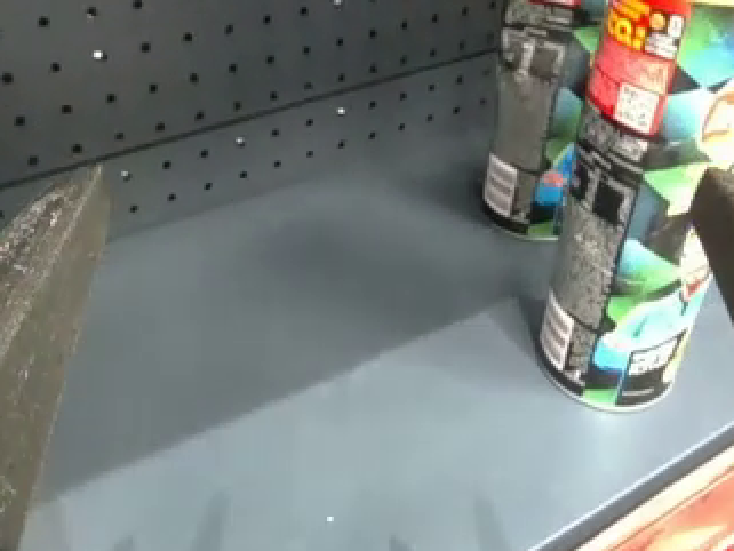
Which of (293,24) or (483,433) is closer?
(483,433)

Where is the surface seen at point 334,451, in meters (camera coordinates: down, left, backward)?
(0.081, 0.015, -0.349)

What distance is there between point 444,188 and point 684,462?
0.239m

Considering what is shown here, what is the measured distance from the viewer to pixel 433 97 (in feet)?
1.809

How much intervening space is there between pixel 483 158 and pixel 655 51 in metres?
0.287

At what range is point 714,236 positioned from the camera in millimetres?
123

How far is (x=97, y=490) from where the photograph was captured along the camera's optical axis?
0.332 meters

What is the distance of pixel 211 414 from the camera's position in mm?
365

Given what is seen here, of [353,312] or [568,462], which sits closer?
[568,462]

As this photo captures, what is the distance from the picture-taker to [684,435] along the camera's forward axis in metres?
0.360

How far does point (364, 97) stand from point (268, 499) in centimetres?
29.8

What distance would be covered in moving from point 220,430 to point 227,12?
0.243m

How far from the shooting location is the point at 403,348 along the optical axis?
401 millimetres

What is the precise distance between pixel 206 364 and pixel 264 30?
209 mm

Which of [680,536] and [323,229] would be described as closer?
[680,536]

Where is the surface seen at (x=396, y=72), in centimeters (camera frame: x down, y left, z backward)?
(-14.6, -2.1, -52.5)

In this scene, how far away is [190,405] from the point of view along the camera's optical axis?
370mm

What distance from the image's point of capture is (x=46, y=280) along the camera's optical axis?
0.324ft

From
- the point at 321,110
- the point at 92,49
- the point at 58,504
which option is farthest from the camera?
the point at 321,110

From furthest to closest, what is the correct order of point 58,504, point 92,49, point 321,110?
point 321,110
point 92,49
point 58,504

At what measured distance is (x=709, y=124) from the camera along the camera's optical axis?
266 mm

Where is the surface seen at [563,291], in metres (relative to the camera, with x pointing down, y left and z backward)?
(0.007, -0.091, -0.350)

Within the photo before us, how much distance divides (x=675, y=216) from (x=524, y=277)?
0.157 meters
